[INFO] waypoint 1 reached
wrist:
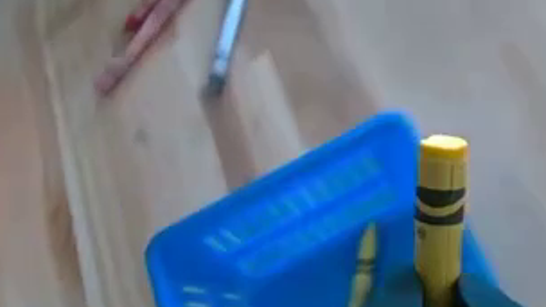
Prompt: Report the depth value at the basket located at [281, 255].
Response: 263mm.

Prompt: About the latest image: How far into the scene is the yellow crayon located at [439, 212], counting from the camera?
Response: 91mm.

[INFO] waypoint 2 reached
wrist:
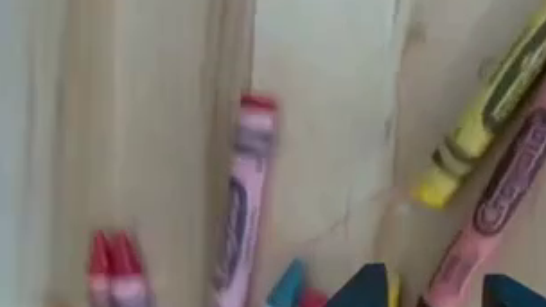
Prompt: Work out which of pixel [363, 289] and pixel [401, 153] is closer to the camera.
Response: Pixel [363, 289].

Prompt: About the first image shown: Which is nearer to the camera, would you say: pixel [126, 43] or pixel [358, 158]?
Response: Pixel [358, 158].

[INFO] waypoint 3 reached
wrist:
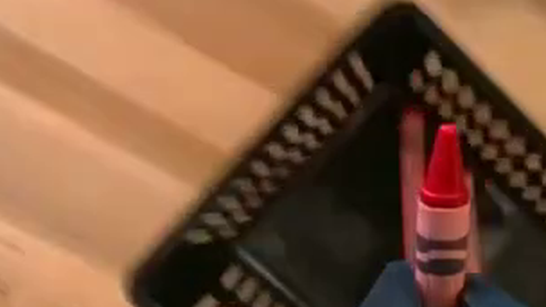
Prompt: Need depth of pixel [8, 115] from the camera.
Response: 231mm.

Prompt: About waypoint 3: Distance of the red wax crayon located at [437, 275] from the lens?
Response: 89mm.

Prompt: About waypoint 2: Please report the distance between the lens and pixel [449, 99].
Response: 125mm.

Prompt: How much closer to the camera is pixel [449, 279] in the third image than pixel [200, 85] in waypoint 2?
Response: 70mm.

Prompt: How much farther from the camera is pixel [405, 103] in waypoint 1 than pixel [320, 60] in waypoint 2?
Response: 141mm.

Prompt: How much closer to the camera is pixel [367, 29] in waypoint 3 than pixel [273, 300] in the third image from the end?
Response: 111mm.

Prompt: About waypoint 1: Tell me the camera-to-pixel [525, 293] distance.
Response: 222mm.

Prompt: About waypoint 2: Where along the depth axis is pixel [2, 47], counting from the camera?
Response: 194mm.

